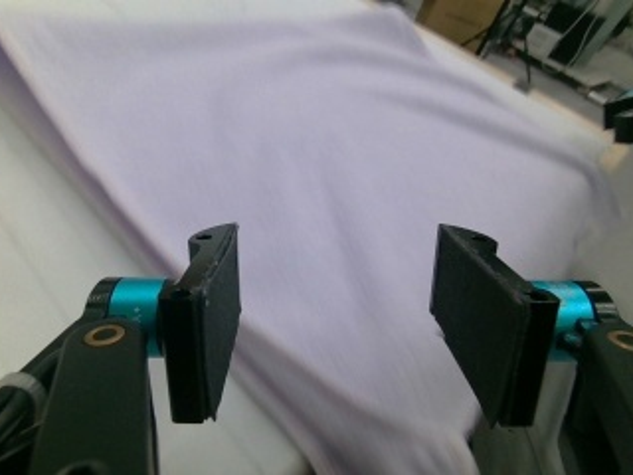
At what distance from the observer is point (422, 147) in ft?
0.96

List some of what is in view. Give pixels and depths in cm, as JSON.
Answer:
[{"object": "towel", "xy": [289, 147], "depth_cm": 24.3}]

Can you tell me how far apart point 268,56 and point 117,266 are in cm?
21.1

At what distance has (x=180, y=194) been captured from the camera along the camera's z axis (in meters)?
0.19

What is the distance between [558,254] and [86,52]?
29.5cm

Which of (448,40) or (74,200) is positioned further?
(448,40)

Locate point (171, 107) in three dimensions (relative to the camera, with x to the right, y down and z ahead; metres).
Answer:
(-0.081, -0.072, 0.233)

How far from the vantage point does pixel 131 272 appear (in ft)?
0.52

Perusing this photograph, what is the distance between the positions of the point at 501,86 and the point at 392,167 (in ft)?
0.85

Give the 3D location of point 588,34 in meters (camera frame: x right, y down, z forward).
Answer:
(1.784, -1.334, 2.895)

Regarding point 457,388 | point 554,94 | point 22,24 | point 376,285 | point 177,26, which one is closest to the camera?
point 457,388

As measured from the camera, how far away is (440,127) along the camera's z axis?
12.68 inches

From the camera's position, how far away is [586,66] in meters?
3.07

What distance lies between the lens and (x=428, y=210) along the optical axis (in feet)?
0.80

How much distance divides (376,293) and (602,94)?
130.59 inches

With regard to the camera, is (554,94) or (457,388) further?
(554,94)

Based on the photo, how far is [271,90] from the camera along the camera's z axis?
283mm

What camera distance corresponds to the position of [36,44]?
210 millimetres
